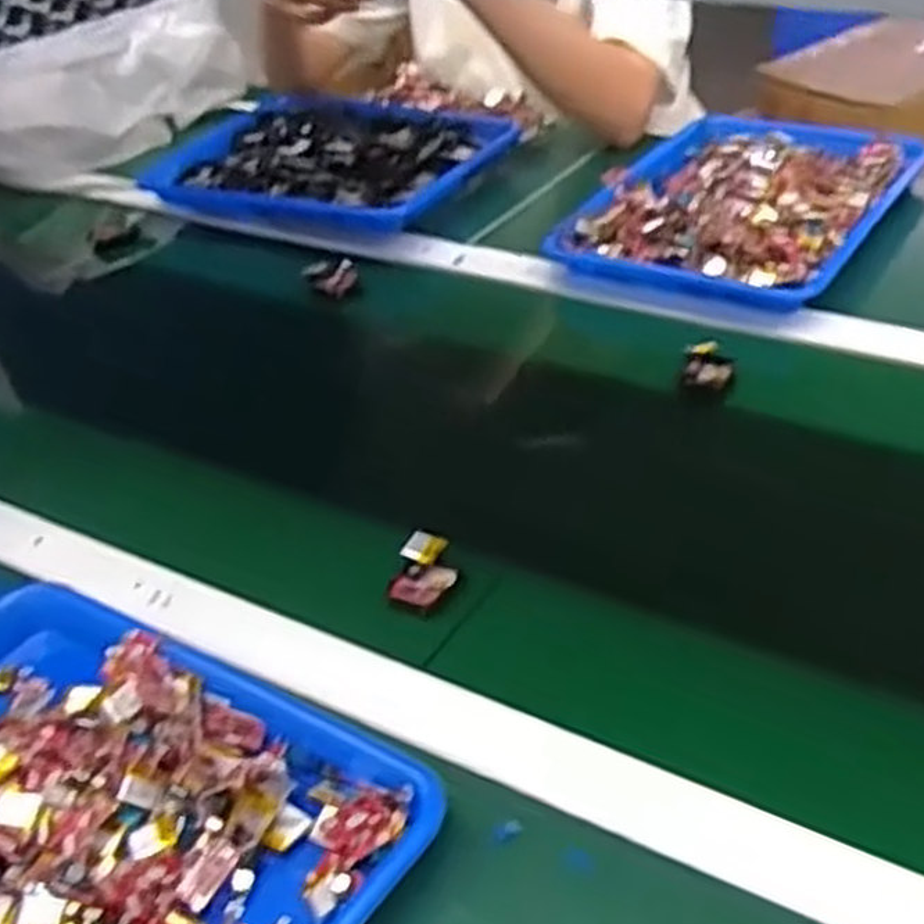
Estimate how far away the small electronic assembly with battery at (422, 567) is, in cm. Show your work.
Edges: (439, 536), (414, 612)
Actual size ~ 4.9 cm
Size in the image = sqrt((439 - 414)**2 + (612 - 536)**2) = 80 px
Focal length ~ 1100 px
Distance from the camera = focal length * actual size / size in the image = 1100 * 4.9 / 80 = 67.4 cm
